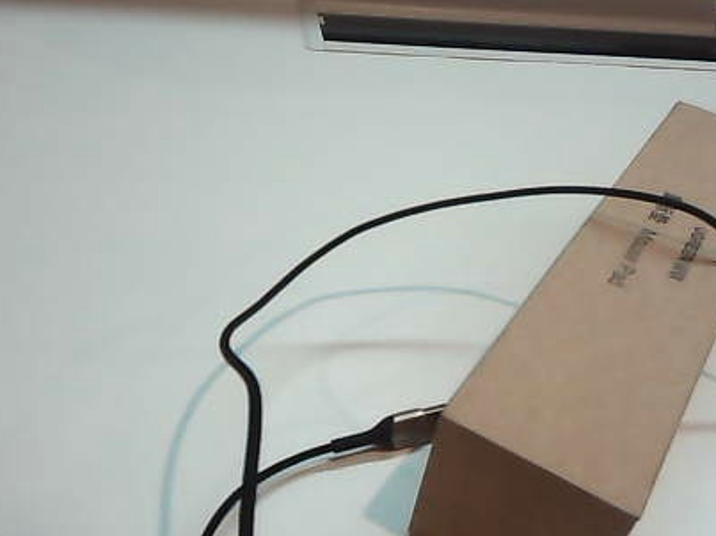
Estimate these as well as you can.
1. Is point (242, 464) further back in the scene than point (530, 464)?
yes
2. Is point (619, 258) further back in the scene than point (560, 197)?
no
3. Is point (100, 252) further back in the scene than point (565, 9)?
no
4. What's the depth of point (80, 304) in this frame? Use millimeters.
375
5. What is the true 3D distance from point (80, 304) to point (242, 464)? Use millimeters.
121
